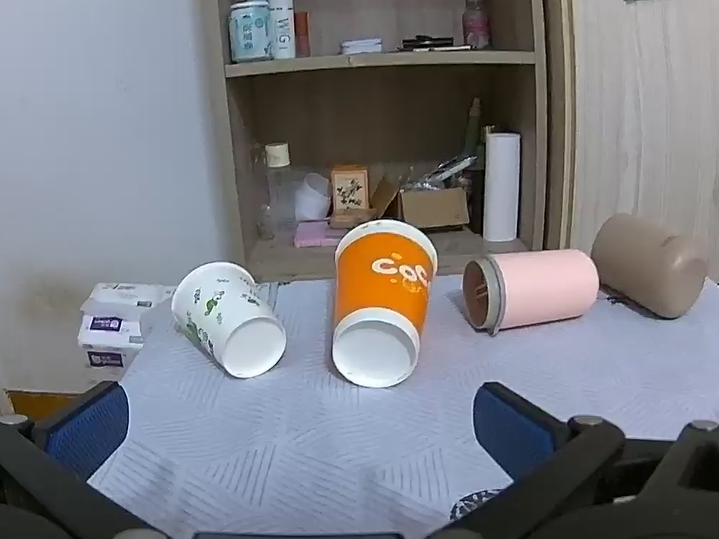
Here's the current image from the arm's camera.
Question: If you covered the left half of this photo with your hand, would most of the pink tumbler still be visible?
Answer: yes

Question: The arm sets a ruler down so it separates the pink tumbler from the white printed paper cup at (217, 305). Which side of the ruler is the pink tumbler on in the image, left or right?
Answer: right

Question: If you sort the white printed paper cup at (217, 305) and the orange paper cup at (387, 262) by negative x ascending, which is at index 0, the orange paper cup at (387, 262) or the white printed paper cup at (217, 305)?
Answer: the orange paper cup

